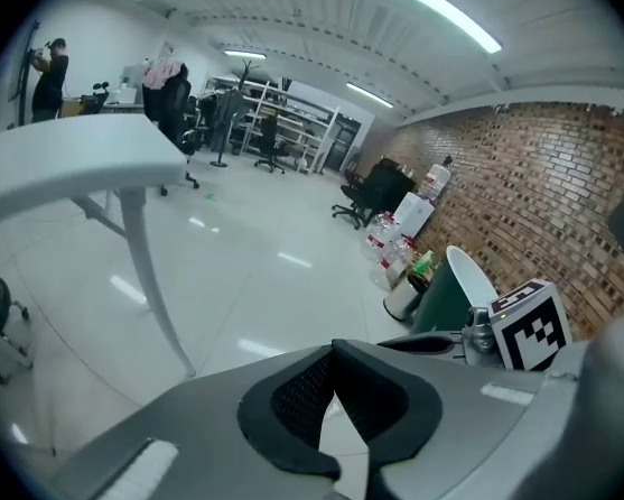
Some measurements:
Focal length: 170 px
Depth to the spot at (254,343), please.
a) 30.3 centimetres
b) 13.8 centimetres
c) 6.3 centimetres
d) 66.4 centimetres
d) 66.4 centimetres
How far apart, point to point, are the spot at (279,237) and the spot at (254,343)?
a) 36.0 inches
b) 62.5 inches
a) 36.0 inches
